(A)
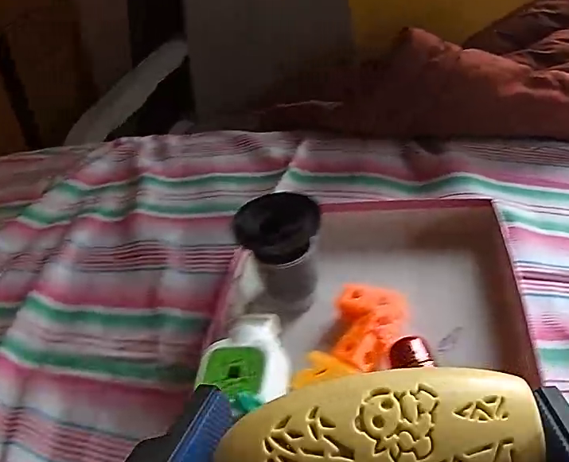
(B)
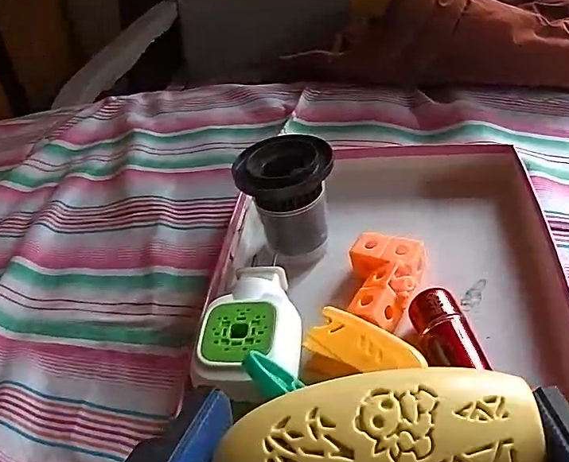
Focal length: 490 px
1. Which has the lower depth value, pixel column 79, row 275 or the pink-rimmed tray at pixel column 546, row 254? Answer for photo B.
The pink-rimmed tray at pixel column 546, row 254
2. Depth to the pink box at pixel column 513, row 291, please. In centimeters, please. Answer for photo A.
28.2 centimetres
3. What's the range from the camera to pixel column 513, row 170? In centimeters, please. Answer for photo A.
42.3 centimetres
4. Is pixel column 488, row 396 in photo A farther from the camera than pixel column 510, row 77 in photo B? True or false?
False
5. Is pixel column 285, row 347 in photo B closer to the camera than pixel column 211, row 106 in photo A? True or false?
True
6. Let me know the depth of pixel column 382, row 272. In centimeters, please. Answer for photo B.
26.1 centimetres
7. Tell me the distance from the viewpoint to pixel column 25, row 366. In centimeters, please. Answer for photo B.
29.4 centimetres
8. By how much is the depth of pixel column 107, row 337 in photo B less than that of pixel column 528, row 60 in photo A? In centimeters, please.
23.0 centimetres
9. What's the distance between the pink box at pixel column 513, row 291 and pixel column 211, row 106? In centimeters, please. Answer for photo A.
95.4 centimetres
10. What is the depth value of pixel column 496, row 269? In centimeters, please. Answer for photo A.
31.9 centimetres
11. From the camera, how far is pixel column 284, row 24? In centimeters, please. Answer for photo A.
97.8 centimetres
